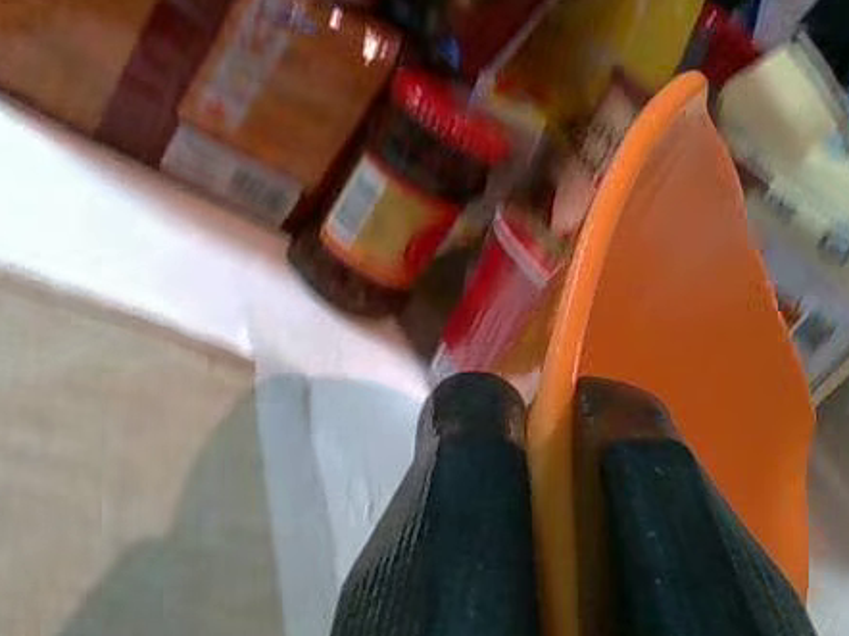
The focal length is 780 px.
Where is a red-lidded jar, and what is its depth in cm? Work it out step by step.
Location: (429, 154)
Opposite edges: (327, 296), (464, 97)
Size in the image = √((464 - 327)² + (296 - 97)²) = 242 px
True size ≈ 11.4 cm
Distance = focal length × true size / size in the image = 780 × 11.4 / 242 = 36.7 cm
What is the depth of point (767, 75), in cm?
43.8
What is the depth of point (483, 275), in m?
0.347
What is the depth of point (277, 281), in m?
0.365
